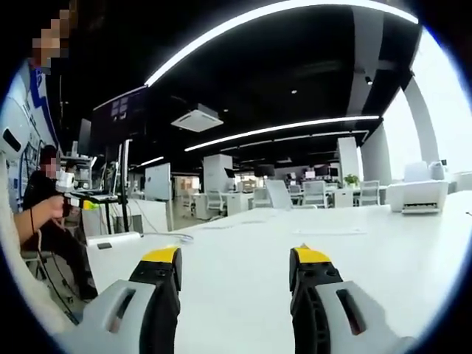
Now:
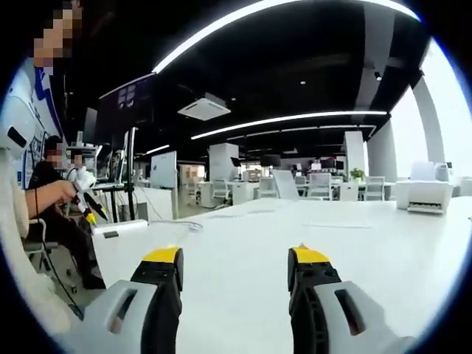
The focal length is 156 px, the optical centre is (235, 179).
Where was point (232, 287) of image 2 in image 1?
[218, 297]
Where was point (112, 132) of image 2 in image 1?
[106, 143]
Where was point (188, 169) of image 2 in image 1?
[183, 180]
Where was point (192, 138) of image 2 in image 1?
[185, 150]
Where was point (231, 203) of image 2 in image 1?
[225, 215]
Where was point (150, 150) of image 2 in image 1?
[144, 161]
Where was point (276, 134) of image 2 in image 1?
[269, 144]
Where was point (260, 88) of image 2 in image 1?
[252, 99]
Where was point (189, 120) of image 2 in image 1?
[182, 132]
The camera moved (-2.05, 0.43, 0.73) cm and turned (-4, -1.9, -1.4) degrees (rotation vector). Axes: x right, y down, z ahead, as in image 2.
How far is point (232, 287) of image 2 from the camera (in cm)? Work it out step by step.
In image 1: (218, 297)
Lens distortion: too large to triangulate
Depth by eye ≈ 20.2 cm
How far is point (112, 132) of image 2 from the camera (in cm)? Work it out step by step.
In image 1: (106, 143)
Lens distortion: too large to triangulate
Depth by eye ≈ 81.0 cm
